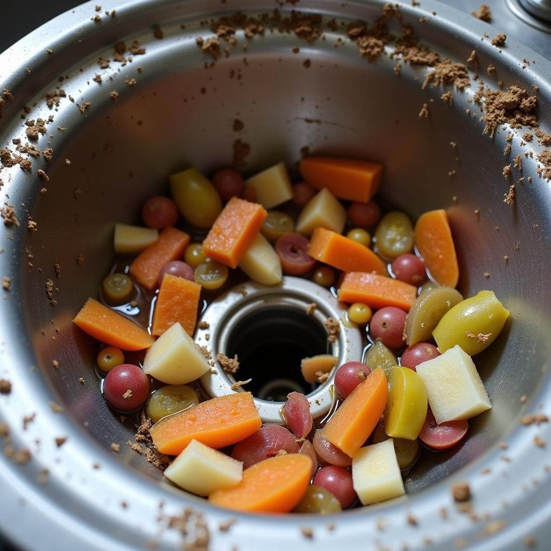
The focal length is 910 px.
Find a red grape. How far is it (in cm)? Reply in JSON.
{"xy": [265, 445], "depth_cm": 39.1}
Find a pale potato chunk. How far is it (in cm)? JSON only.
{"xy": [204, 469], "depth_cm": 36.2}
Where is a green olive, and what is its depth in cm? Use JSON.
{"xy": [472, 324], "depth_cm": 40.3}
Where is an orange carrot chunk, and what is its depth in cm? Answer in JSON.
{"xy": [208, 424], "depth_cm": 38.6}
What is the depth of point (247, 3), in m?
0.45
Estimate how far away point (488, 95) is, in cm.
42.1
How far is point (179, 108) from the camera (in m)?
0.45
